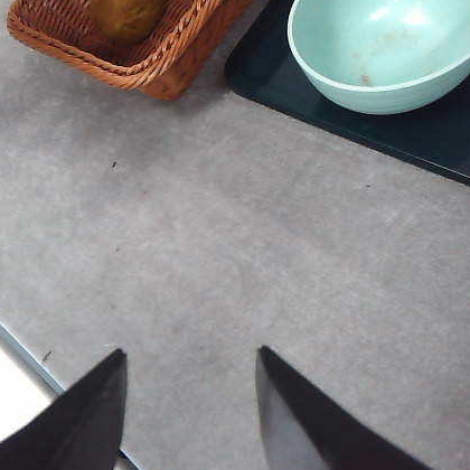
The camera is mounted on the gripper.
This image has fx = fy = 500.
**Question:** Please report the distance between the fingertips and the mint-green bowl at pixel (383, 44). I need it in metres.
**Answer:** approx 0.312 metres

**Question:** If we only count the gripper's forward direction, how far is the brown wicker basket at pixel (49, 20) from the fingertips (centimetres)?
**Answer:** 39.2 centimetres from the fingertips.

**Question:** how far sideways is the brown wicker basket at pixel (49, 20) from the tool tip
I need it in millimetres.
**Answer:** I'd say 125 millimetres left.

